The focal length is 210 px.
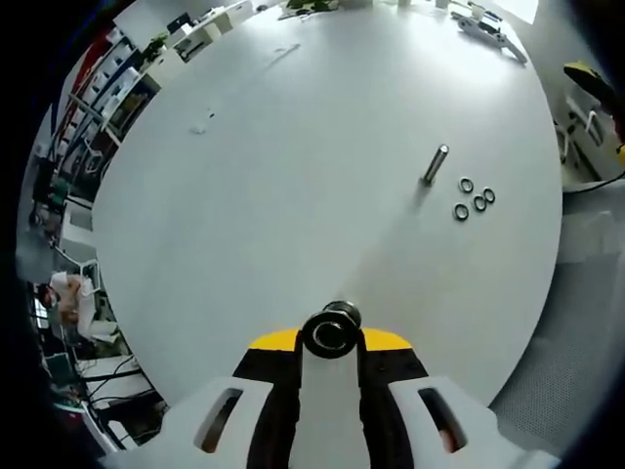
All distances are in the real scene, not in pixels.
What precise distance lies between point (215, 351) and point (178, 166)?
30.4cm

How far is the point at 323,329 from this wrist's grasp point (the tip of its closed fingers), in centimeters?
1.0

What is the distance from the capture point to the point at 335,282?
19.5cm

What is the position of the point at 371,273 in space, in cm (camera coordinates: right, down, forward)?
(4.2, 3.3, 19.1)

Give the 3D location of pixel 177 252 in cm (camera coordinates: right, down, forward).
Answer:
(-21.6, 2.1, 23.9)

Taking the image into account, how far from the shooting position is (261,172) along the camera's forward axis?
237mm

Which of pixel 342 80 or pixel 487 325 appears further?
pixel 342 80

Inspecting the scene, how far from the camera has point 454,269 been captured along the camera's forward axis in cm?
17.7

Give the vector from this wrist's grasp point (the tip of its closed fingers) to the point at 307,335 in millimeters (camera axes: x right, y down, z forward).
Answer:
(-11, 15, 3)

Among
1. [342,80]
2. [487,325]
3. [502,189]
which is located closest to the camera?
[487,325]

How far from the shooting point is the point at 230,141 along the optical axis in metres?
0.262

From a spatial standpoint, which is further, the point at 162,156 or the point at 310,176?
the point at 162,156

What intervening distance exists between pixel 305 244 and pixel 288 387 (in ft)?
0.509

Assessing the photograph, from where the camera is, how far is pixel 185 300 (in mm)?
221

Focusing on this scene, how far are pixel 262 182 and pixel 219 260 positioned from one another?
0.351 feet

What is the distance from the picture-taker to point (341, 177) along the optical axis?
0.711ft

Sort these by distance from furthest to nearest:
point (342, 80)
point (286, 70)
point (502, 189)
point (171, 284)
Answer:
point (286, 70) > point (342, 80) > point (171, 284) > point (502, 189)

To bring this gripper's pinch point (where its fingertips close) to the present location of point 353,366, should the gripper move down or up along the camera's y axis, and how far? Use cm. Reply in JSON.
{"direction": "down", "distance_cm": 7.6}

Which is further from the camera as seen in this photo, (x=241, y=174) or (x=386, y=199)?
(x=241, y=174)

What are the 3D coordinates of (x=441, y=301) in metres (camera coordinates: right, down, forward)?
(0.111, 0.062, 0.173)

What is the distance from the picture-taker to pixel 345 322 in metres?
0.127

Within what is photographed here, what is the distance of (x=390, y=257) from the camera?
191 mm

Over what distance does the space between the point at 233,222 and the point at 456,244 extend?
24.9cm

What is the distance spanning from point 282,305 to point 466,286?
18.9 cm

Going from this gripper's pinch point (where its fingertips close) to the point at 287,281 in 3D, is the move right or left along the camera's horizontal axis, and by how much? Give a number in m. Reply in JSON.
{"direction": "left", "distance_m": 0.038}

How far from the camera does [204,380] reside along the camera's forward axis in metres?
0.193

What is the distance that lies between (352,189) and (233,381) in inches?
7.72
